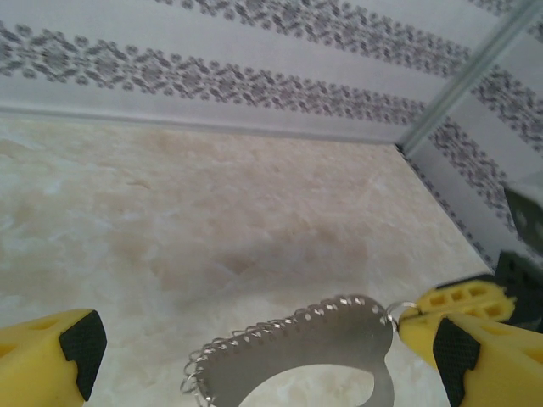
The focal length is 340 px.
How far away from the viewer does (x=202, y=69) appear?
509 millimetres

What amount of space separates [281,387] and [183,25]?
462 millimetres

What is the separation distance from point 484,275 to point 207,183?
0.359 m

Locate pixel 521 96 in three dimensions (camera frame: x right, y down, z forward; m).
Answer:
(0.499, -0.215, 0.644)

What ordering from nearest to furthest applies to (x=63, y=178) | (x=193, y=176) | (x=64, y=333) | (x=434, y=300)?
1. (x=64, y=333)
2. (x=434, y=300)
3. (x=63, y=178)
4. (x=193, y=176)

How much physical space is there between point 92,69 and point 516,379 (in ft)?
1.733

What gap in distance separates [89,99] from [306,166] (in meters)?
0.362

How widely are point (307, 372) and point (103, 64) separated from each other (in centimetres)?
46.8

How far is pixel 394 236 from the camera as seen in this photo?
575 mm

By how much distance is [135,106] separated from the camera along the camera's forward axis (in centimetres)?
51.4

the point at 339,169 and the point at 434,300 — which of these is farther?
the point at 339,169

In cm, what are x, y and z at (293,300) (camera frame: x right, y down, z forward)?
(3.5, 11.7, 41.3)

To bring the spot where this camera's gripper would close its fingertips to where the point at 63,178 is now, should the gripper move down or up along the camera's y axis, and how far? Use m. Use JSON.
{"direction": "up", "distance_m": 0.068}

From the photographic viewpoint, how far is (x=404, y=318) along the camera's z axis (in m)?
0.211

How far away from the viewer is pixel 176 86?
51.6 centimetres

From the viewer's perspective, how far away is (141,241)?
0.385 m

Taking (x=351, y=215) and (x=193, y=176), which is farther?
(x=351, y=215)

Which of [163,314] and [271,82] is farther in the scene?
[271,82]

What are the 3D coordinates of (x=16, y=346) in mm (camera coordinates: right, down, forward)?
(-54, 30, 71)

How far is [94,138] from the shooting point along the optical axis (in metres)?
0.456

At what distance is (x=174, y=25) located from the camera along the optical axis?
444 millimetres

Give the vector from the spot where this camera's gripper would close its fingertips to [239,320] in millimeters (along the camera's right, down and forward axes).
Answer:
(-30, 92, 277)

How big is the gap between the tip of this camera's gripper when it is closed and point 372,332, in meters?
0.138

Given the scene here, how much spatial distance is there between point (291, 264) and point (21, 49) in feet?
1.410

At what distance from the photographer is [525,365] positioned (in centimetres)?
6.4

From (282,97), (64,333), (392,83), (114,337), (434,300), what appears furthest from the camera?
(392,83)

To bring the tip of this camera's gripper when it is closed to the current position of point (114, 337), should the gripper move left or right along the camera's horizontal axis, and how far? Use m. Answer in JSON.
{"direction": "left", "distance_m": 0.143}
